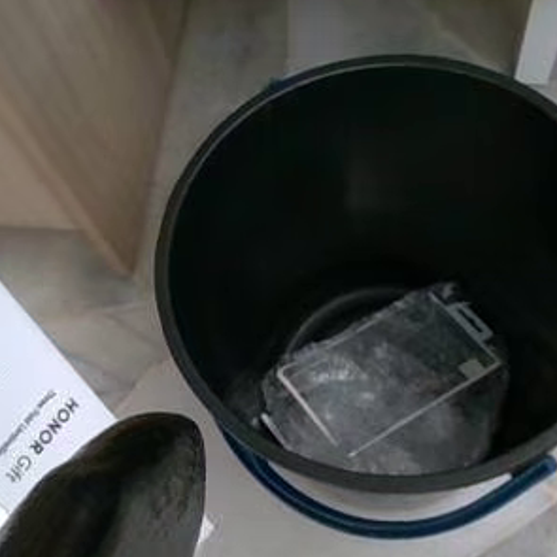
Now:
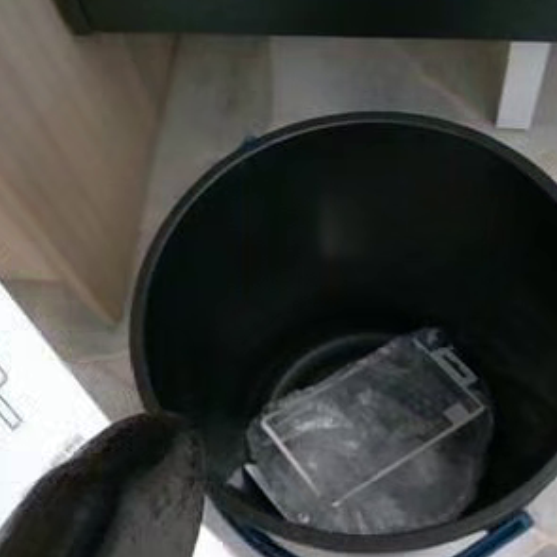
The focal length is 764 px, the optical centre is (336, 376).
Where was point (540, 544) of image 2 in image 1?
[553, 499]
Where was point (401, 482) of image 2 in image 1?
[415, 436]
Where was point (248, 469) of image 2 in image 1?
[264, 419]
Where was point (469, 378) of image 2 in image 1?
[484, 333]
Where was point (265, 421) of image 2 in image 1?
[281, 373]
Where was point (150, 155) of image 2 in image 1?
[163, 105]
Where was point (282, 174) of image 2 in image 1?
[305, 120]
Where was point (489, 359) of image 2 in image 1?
[506, 315]
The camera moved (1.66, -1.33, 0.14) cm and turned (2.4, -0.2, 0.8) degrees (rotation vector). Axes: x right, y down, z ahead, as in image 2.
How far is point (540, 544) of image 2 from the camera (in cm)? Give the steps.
Same point in image 1: (553, 499)
Lens distortion: small
With the camera's turn undone = (553, 499) rotated by (-2.4, 0.2, -0.8) degrees = (559, 529)
Parallax in x = 559 − 540 = 19 px
Pixels from centre = 559 − 336 = 223 px
Depth = (focal length × move right − pixels from centre × move ahead) ÷ parallax = (764 × 1.66 − 223 × 0.14) ÷ 19 = (1268.24 − 31.22) ÷ 19 = 1237.02 ÷ 19 = 65.1 cm
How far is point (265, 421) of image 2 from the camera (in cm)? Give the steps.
Same point in image 1: (281, 373)
Lens distortion: small
With the camera's turn undone = (281, 373) rotated by (-2.4, 0.2, -0.8) degrees = (284, 406)
Parallax in x = 284 − 265 = 19 px
Pixels from centre = 284 − 336 = -52 px
Depth = (focal length × move right − pixels from centre × move ahead) ÷ parallax = (764 × 1.66 − (-52) × 0.14) ÷ 19 = (1268.24 − (-7.28)) ÷ 19 = 1275.52 ÷ 19 = 67.1 cm
